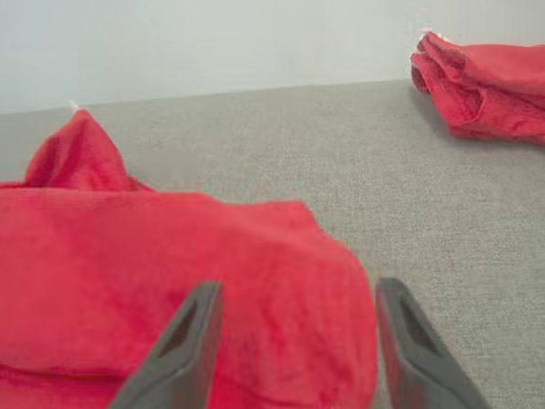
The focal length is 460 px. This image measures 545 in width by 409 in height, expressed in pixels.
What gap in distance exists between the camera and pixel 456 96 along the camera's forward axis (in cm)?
30.2

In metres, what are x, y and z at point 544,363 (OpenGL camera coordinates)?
(0.107, -0.061, -0.159)

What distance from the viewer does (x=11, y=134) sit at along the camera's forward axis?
422mm

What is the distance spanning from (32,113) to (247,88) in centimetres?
26.9

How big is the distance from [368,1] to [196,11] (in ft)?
0.69

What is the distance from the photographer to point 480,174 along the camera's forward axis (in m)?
0.27

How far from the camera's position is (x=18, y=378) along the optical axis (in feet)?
0.56

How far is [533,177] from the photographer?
0.862 feet

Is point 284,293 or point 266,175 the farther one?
point 266,175

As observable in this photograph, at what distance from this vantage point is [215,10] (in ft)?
1.98

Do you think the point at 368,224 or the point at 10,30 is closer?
the point at 368,224

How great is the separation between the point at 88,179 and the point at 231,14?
15.80 inches

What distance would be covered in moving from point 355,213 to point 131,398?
0.19 m

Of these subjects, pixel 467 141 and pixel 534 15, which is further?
pixel 534 15

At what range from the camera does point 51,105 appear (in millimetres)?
689

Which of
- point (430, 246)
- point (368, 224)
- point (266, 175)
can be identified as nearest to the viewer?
point (430, 246)

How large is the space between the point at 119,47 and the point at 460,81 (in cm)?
48.3

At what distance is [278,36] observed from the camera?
1.993 feet

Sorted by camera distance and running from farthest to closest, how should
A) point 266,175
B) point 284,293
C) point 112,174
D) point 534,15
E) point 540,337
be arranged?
point 534,15
point 266,175
point 112,174
point 540,337
point 284,293

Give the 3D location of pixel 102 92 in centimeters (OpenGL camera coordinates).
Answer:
(-22.9, 14.9, -67.0)

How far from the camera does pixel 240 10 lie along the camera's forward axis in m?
0.60

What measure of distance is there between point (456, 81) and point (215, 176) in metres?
0.17

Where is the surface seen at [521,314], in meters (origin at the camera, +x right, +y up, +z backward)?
(0.109, -0.047, -0.181)
